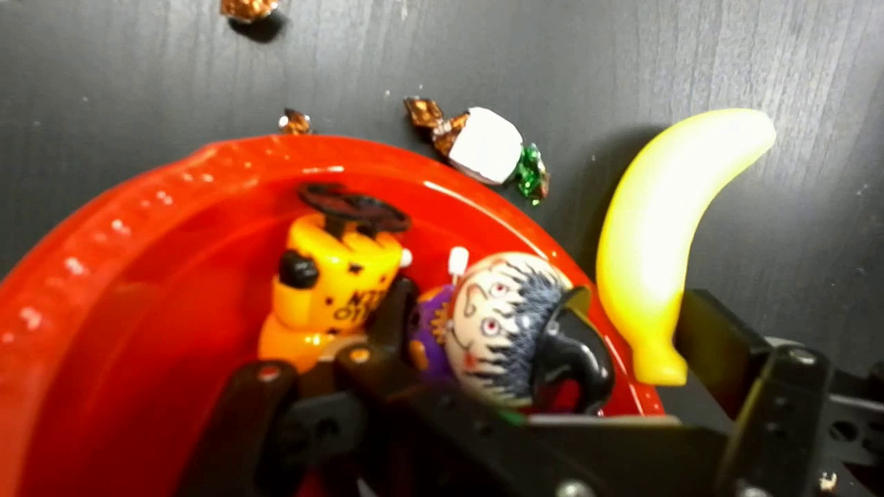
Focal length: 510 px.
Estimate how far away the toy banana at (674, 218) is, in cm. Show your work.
Real span ~ 8.5 cm
Edge pixels: (628, 344), (715, 110)
Span in pixels = sqrt((715 - 628)**2 + (344 - 110)**2) = 250 px
Distance = focal length * real span / span in pixels = 510 * 8.5 / 250 = 17.3 cm
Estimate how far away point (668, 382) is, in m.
0.16
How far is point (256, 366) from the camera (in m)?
0.11
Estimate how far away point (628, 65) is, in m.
0.18
